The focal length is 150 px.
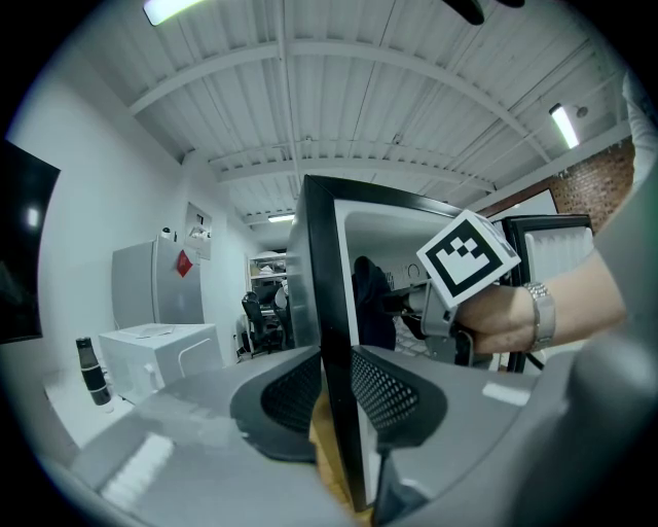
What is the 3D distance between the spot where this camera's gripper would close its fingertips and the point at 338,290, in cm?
3.8

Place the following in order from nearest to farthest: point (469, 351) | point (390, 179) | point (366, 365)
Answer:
1. point (366, 365)
2. point (469, 351)
3. point (390, 179)

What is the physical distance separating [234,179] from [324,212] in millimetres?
2611

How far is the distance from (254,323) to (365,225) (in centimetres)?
278.8

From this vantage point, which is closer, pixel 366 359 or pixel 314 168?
pixel 366 359

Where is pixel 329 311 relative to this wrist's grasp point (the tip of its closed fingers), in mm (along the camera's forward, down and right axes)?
(1, -21, -12)

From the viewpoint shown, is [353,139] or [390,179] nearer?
[353,139]

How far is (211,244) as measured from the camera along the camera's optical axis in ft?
5.788

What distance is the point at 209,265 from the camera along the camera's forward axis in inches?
68.00

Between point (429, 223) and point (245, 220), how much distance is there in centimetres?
405.6

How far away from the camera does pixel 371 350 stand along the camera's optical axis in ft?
0.309

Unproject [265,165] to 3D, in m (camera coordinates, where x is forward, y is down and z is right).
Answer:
(1.916, -1.497, -1.009)

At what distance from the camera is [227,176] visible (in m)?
1.855

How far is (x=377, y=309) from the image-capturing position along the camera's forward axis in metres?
0.212

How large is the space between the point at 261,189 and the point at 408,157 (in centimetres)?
257.4

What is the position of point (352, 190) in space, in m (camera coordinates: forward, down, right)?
(0.121, -0.064, 0.014)

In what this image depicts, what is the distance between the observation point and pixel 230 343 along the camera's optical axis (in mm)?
2107

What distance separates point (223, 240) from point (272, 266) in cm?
143.7

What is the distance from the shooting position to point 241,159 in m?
1.715

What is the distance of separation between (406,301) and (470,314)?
7.1 cm

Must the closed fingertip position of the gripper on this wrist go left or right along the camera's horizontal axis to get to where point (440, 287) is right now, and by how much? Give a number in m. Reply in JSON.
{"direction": "right", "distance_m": 0.084}

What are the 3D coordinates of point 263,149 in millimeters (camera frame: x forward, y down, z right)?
(1660, -1563, -942)

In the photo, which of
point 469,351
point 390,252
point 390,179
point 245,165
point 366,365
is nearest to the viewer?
point 366,365

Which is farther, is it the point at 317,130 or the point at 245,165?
the point at 245,165

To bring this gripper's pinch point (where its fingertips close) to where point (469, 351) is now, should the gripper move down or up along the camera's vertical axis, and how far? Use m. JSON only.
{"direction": "down", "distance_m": 0.027}

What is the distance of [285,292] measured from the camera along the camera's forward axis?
145.9cm

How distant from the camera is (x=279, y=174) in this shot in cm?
198.2
